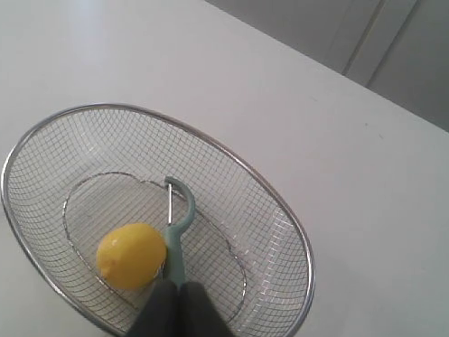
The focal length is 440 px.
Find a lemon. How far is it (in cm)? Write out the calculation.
Location: (132, 252)
Edges: (106, 280), (155, 230)
Apparent size = sqrt((155 - 106)^2 + (280 - 230)^2) = 70 px
Real size: about 6.3 cm
Distance from the camera = focal length * real size / apparent size = 440 * 6.3 / 70 = 39.6 cm
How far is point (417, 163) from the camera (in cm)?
56.0
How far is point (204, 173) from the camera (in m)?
0.49
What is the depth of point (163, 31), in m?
0.67
